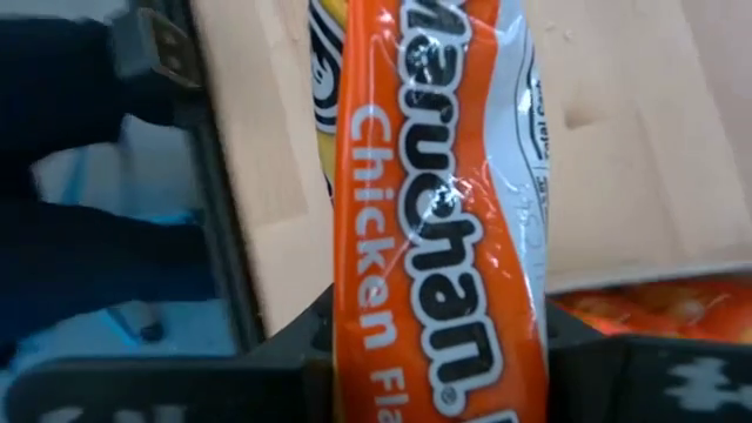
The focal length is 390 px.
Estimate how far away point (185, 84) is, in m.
0.26
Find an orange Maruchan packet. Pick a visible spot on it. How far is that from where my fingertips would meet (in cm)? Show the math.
Where the fingertips would meet: at (413, 277), depth ≈ 10.9 cm
Orange Maruchan packet: at (442, 172), depth ≈ 6.1 cm
Forward = object depth − fingertip depth = 6.1 − 10.9 = -4.8 cm
Right of the fingertips ≈ 0.0 cm
Down from the fingertips ≈ -2.5 cm
Straight-line distance = √(forward² + right² + down²) = √((-4.8)² + 0.0² + (-2.5)²) = 5.4 cm
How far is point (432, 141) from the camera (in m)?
0.06
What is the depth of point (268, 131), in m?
0.27
